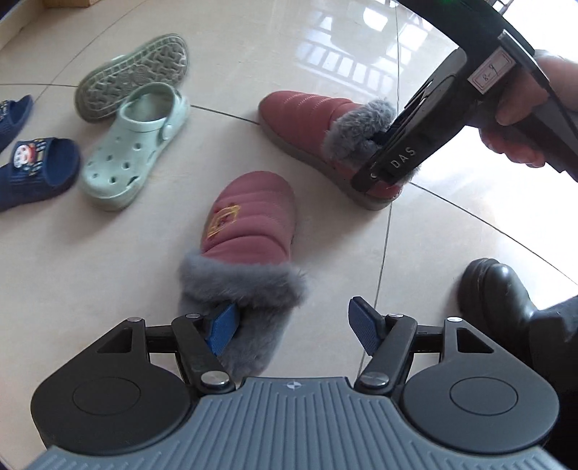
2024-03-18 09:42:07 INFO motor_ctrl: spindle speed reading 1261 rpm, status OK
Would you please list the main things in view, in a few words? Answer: Slippers, clogs, blue sandals, gripper, handheld black device, hand, floor
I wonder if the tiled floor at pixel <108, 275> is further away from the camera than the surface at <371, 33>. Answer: no
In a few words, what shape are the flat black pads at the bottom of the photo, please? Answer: Rounded, roughly oval discs
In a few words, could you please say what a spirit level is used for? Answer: Checking surfaces are level or plumb
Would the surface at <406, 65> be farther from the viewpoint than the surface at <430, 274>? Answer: yes
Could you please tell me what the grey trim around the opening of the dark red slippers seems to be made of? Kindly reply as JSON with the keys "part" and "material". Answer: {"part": "grey slipper trim", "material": "fluffy faux fur or similar fuzzy fabric"}
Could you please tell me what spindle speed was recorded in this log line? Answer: The recorded spindle speed was 1261 rpm.
